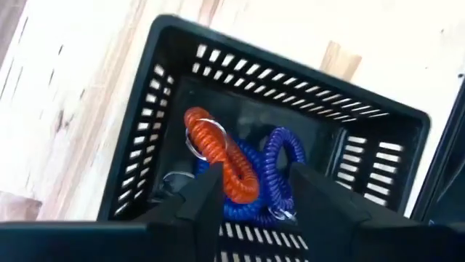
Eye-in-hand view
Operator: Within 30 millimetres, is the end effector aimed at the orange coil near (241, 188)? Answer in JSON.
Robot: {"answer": true}
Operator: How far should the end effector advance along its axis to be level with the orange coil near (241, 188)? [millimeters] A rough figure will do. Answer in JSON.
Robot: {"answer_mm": 8}
